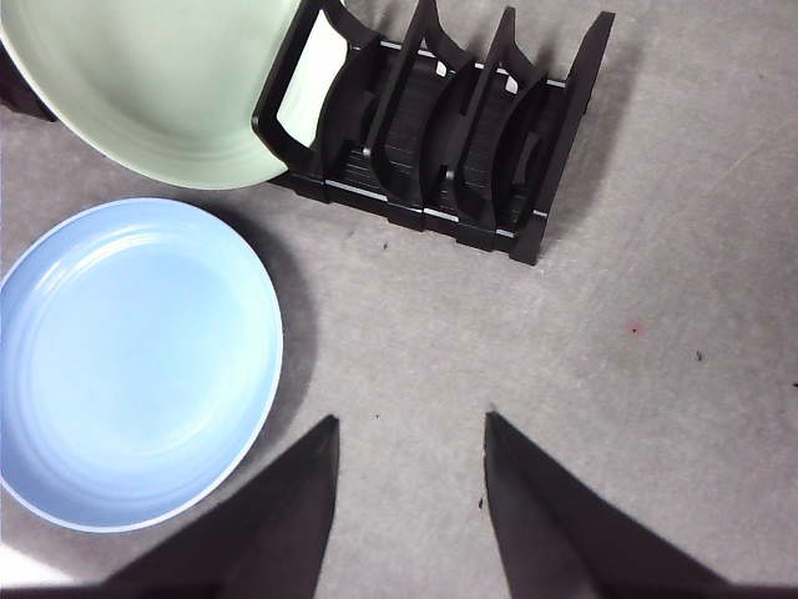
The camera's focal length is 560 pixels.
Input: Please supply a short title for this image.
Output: Tableware Before a Robot Gripper
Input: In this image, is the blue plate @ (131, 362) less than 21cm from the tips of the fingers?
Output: No.
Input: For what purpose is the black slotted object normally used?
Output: Holding plates upright
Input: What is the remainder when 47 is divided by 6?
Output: The remainder is 5.
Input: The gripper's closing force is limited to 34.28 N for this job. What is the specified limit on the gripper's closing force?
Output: 34.28 N
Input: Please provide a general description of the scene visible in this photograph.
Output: A light blue plate and a pale green plate are seen from above, near a black slotted rack on a mottled grey surface. The pale green plate is partly cut off at the top of the view. Two dark gripper fingers extend into view from the bottom edge.
